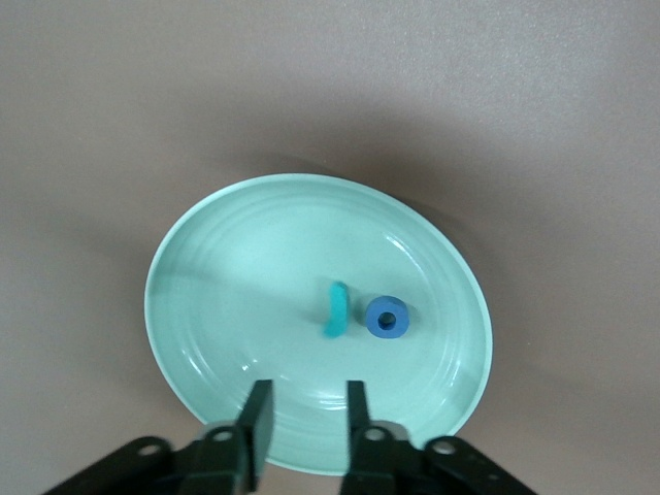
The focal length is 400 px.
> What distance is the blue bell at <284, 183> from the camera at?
I can't find the blue bell in this picture.
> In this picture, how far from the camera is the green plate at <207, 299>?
25.0 centimetres.
